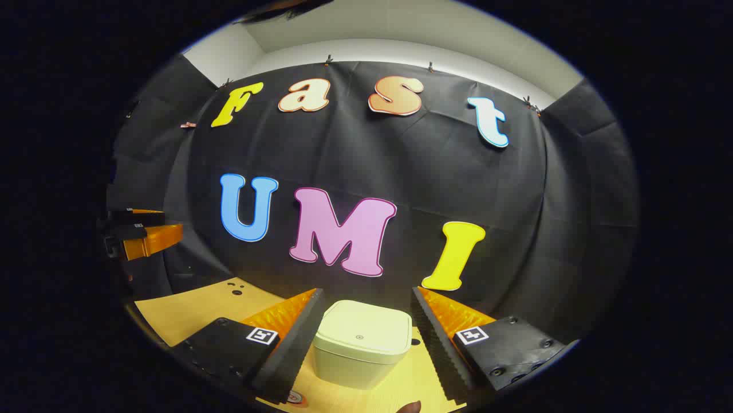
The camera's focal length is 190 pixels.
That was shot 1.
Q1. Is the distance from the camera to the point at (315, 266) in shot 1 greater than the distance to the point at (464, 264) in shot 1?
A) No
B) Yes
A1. B

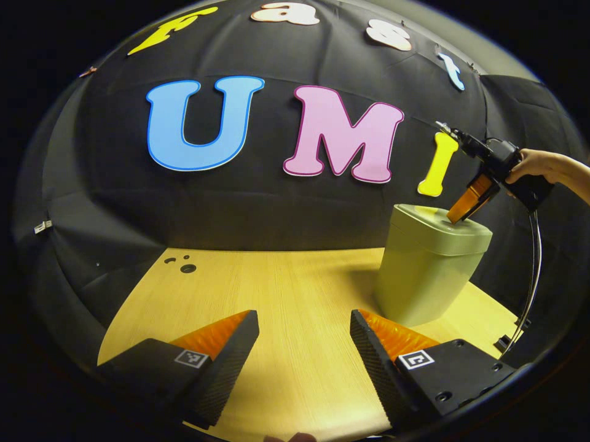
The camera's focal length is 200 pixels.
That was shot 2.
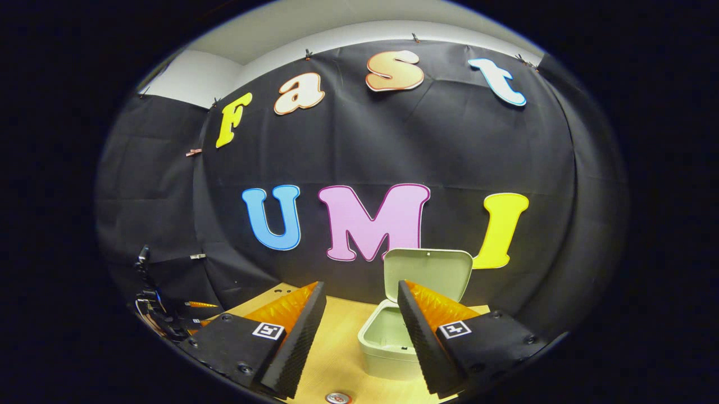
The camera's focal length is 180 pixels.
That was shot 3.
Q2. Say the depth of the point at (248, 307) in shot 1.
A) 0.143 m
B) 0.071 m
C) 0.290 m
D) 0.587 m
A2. D

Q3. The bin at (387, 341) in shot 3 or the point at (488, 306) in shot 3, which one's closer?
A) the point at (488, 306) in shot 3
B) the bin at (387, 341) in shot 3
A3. B

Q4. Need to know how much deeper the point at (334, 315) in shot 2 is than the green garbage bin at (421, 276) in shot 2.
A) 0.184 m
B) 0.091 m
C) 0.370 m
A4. B

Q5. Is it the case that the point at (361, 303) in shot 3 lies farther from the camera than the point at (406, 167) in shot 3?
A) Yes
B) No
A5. A

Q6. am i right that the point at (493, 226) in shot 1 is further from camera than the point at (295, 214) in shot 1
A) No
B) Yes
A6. A

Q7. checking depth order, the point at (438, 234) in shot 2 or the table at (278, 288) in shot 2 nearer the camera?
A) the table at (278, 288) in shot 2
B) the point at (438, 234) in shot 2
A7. B

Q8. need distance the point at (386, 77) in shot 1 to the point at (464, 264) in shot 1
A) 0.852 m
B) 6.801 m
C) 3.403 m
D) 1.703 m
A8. A

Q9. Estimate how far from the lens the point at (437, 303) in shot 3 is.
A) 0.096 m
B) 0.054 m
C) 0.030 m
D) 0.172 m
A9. A

